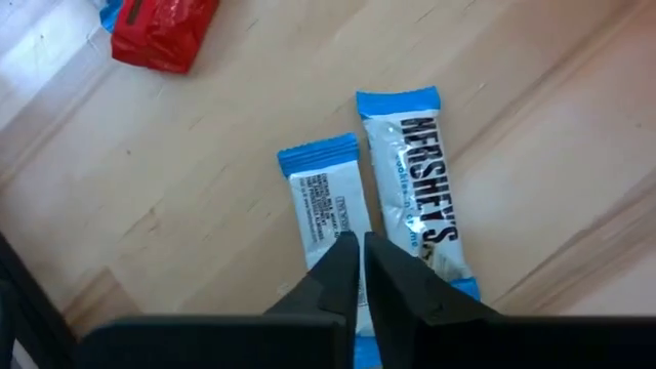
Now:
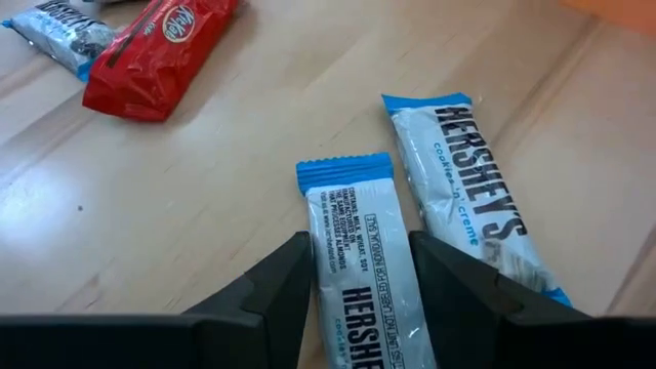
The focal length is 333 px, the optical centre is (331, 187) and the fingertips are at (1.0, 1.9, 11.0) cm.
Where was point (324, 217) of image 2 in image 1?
[304, 200]
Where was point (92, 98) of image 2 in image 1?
[120, 52]
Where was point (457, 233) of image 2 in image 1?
[403, 236]
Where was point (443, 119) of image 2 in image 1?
[407, 131]
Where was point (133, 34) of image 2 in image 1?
out of view
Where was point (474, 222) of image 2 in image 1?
[417, 228]
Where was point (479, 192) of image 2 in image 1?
[426, 202]
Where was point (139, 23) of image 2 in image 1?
out of view
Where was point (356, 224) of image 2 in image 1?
[329, 204]
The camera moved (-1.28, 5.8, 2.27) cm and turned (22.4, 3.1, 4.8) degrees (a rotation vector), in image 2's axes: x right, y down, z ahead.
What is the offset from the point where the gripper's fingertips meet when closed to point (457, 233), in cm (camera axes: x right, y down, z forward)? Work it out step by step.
In image 1: (403, 236)
Lens distortion: small
Without the rotation = (403, 236) rotated by (-22.4, -3.1, -4.8) degrees = (404, 377)
Shift in y = 377 - 233 = 144 px
Pixels from centre = 377 - 187 = 190 px
Depth = (focal length × move down - pixels from centre × move ahead) / shift = (333 × 5.8 - 190 × 2.27) / 144 = (1931.4 - 431.3) / 144 = 1500.1 / 144 = 10.4 cm
Right of the camera = (x - centre x) × depth / focal length = (457 - 331) × 10.4 / 333 = 3.9 cm
Down from the camera = (y - centre y) × depth / focal length = (233 - 187) × 10.4 / 333 = 1.4 cm
Offset = (right, down, depth) - fingertips = (3.9, 1.4, 10.4) - (1.0, 1.9, 11.0) = (2.9, -0.5, -0.6) cm
Between the fingers? maybe
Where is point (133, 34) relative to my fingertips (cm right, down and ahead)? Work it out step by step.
In image 1: out of view, so can't triangulate
Depth ≈ 13.6 cm
Right of the camera = (x - centre x) × depth / focal length = (133 - 331) × 13.6 / 333 = -8.1 cm
Down from the camera = (y - centre y) × depth / focal length = (34 - 187) × 13.6 / 333 = -6.2 cm
Offset = (right, down, depth) - fingertips = (-8.1, -6.2, 13.6) - (1.0, 1.9, 11.0) = (-9.1, -8.1, 2.6) cm
Between the fingers? no
